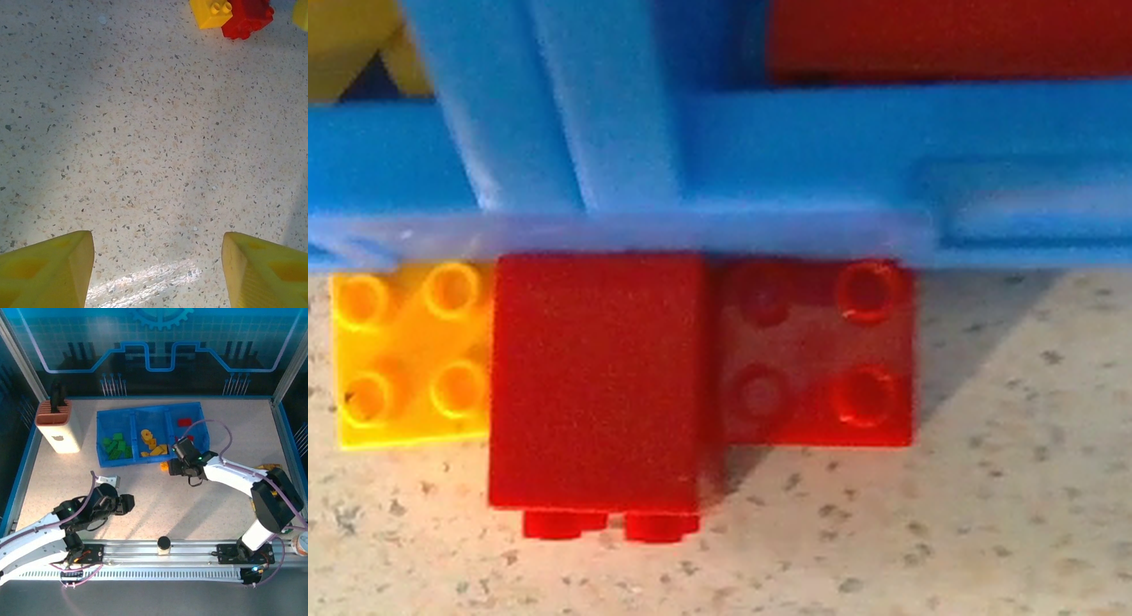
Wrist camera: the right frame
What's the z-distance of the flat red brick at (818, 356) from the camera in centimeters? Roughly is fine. roughly 14 centimetres
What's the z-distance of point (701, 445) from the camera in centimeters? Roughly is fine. roughly 13 centimetres
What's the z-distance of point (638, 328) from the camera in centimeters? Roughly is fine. roughly 13 centimetres
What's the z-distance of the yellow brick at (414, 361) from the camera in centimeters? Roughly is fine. roughly 15 centimetres
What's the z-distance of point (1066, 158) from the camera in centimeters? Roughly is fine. roughly 11 centimetres
